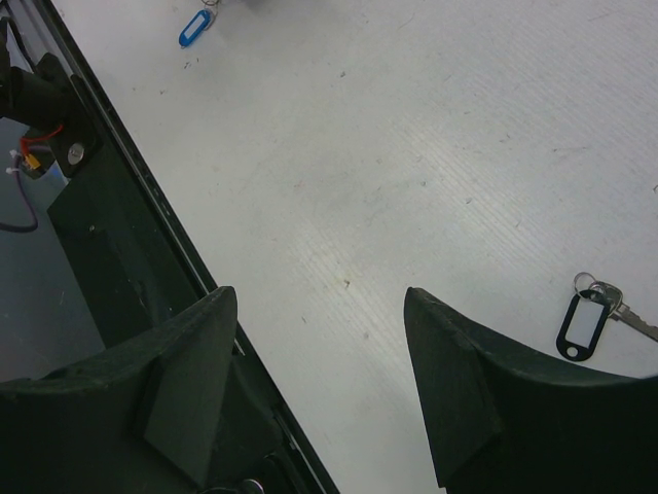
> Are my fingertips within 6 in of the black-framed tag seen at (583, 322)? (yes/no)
No
